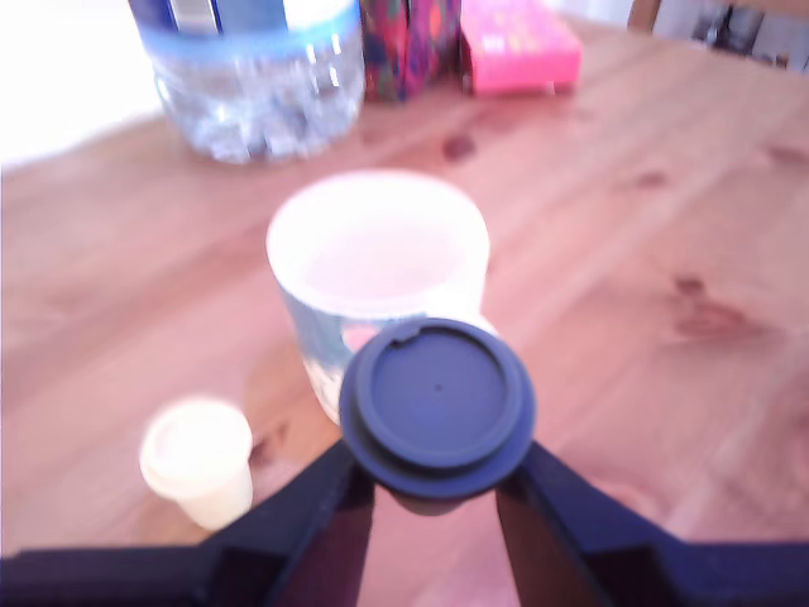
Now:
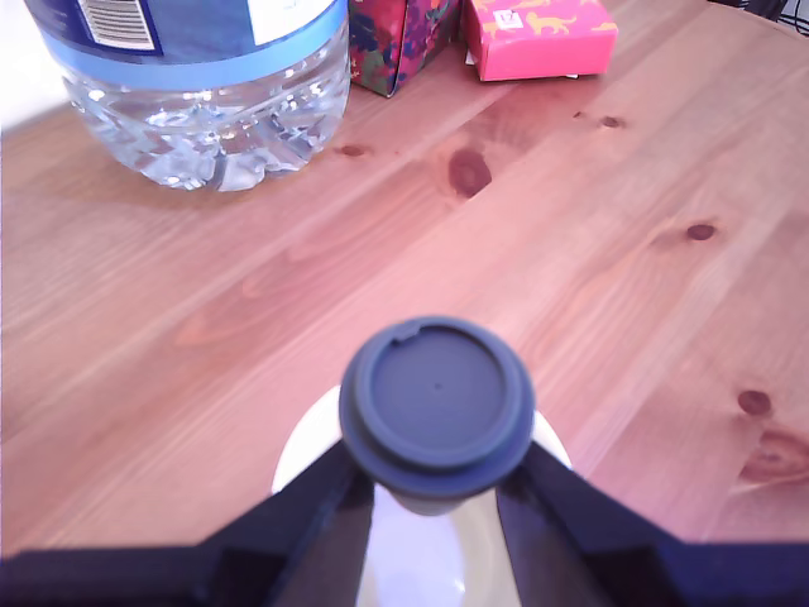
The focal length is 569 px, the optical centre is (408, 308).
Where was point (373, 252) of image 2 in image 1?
hidden
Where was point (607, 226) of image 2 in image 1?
[571, 179]
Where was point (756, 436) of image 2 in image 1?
[690, 308]
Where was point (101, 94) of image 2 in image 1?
[179, 76]
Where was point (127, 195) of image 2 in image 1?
[190, 165]
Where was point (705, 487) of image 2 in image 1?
[642, 337]
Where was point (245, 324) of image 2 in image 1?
hidden
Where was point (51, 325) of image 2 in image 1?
[127, 240]
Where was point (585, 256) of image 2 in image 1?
[551, 197]
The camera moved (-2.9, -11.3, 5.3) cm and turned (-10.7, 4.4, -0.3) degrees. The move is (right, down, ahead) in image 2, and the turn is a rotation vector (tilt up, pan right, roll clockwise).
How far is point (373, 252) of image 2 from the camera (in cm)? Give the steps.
Same point in image 1: hidden, so can't triangulate
Depth ~ 30.3 cm
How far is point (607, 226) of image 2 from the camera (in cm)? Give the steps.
Same point in image 1: (571, 179)
Lens distortion: small
Without the rotation = (571, 179) rotated by (10.7, -4.4, 0.3) degrees = (534, 65)
Disparity in y = 65 - 226 = -161 px
Pixels from centre = 65 - 308 = -243 px
Depth = (focal length * move down - pixels from centre * move ahead) / disparity = (569 * (-11.3) - (-243) * 5.3) / (-161) = (-6429.7 - (-1287.9)) / (-161) = -5141.8 / (-161) = 31.9 cm
